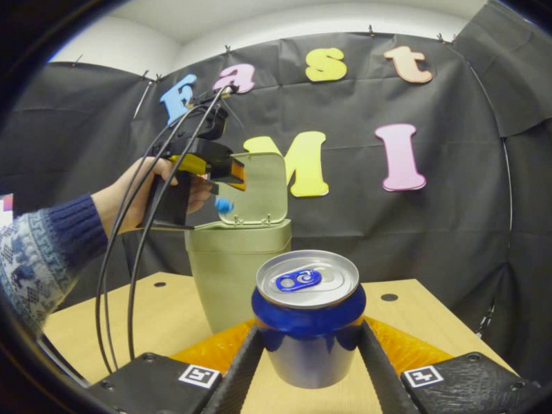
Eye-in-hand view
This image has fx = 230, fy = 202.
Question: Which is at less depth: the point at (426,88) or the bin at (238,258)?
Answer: The bin at (238,258)

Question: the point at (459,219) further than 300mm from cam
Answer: Yes

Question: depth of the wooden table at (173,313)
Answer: Roughly 536mm

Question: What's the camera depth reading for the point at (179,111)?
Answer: Roughly 1017mm

